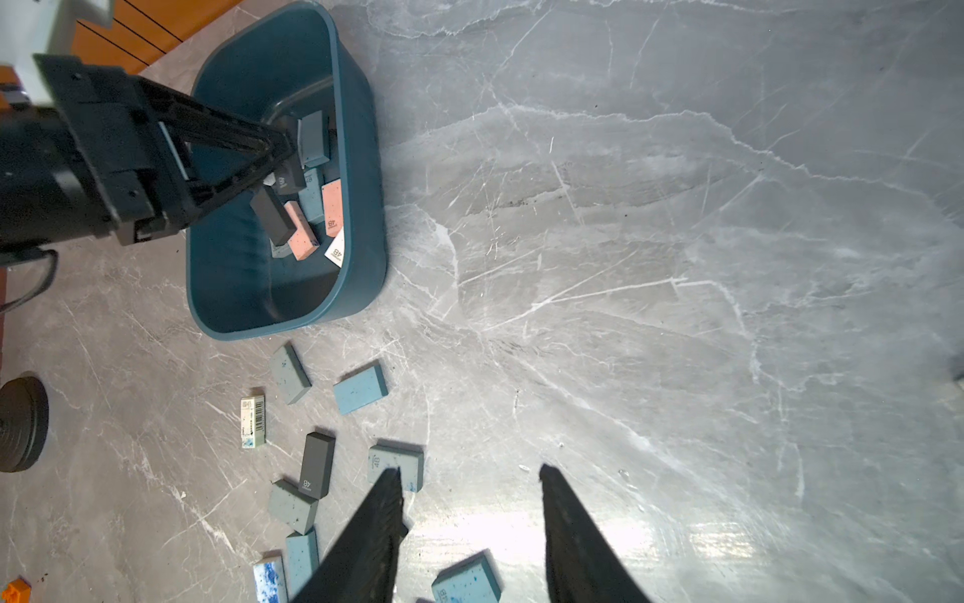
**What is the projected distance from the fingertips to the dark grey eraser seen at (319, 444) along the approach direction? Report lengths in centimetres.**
13.9cm.

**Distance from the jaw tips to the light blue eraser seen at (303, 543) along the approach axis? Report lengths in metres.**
The light blue eraser seen at (303, 543): 0.102m.

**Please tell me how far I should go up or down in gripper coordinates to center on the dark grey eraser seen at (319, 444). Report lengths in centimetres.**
Shift 14.6cm down.

